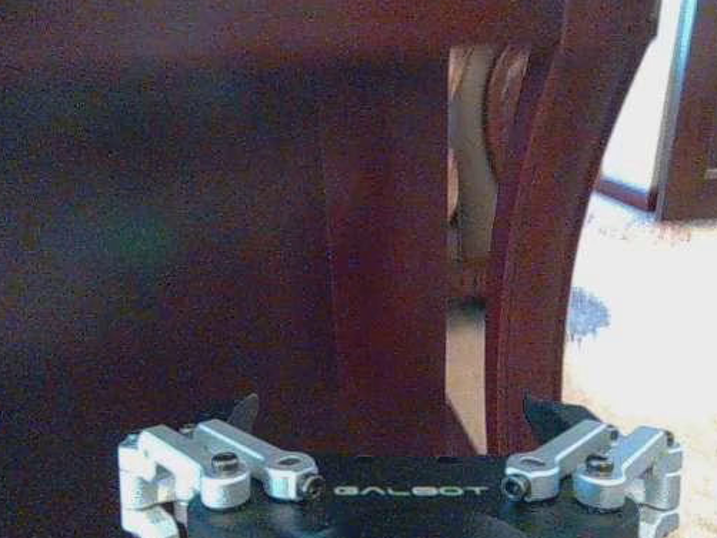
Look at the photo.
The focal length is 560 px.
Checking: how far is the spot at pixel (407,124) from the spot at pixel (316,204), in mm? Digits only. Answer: 167
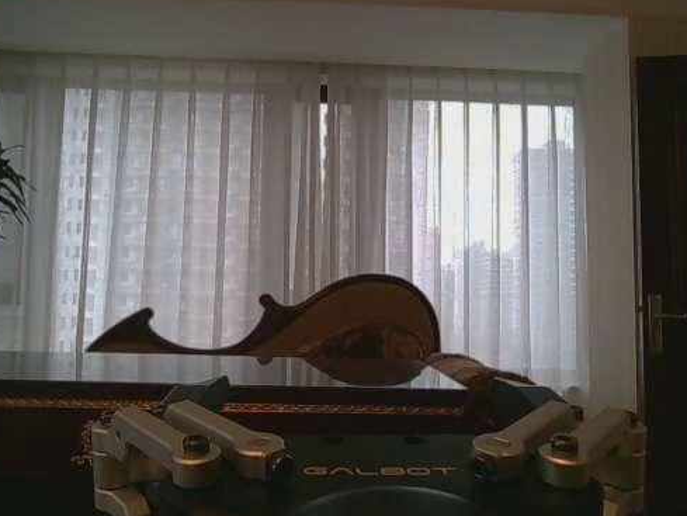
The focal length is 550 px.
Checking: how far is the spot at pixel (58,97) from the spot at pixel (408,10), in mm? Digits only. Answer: 2073
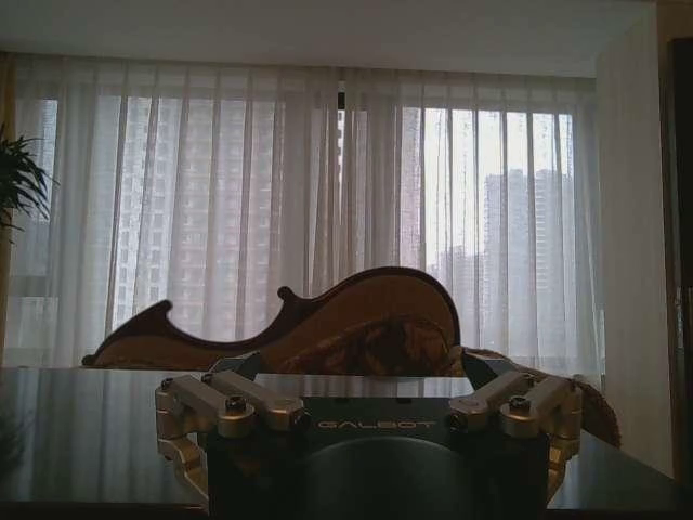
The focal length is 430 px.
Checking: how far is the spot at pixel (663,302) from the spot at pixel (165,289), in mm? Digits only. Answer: 2475
